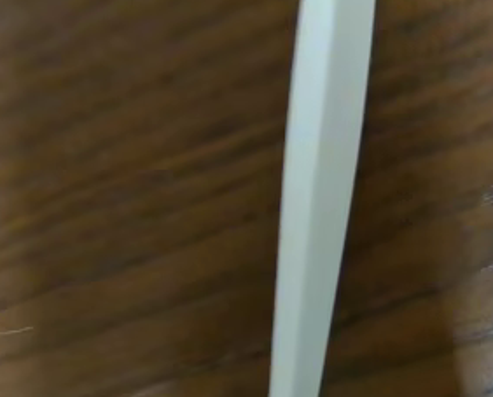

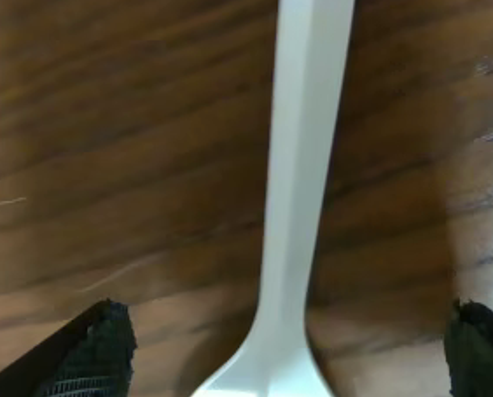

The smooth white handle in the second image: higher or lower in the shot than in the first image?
higher
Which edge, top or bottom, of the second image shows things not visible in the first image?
bottom
